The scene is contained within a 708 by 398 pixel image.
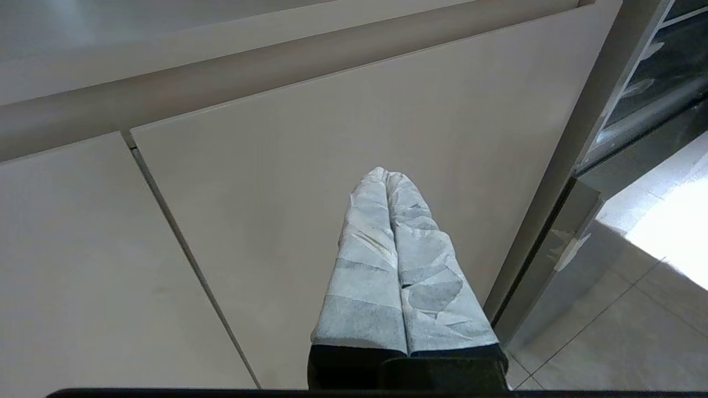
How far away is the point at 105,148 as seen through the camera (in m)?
0.18

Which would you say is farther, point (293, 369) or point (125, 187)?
point (293, 369)

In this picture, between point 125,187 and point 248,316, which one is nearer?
point 125,187

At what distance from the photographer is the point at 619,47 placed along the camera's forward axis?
455 millimetres

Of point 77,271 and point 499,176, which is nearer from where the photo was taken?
point 77,271

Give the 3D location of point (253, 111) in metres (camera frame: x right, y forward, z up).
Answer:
(-0.061, 0.221, 0.056)

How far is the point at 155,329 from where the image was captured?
0.27 meters

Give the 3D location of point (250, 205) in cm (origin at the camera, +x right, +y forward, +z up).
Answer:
(-7.3, 26.0, -0.2)

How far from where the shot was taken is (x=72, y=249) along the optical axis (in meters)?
0.20

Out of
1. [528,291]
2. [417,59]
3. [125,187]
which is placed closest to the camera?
[125,187]

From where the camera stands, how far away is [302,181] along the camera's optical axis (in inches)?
10.96

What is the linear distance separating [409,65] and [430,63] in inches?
0.87

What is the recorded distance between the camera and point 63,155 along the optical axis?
174mm

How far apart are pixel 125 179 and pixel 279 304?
0.655 ft

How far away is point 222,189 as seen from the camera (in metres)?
0.24

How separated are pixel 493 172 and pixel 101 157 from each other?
0.43m

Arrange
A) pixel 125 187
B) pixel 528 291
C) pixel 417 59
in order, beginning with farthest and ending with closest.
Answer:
pixel 528 291 → pixel 417 59 → pixel 125 187

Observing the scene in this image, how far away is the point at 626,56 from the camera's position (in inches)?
17.95

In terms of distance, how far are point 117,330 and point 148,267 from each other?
5.7 centimetres

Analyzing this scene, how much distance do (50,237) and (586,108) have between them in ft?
2.01

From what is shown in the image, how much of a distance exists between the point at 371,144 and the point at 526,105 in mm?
232

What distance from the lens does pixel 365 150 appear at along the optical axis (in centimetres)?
30.1

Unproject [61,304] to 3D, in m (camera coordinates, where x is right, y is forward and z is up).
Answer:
(-0.175, 0.216, -0.061)
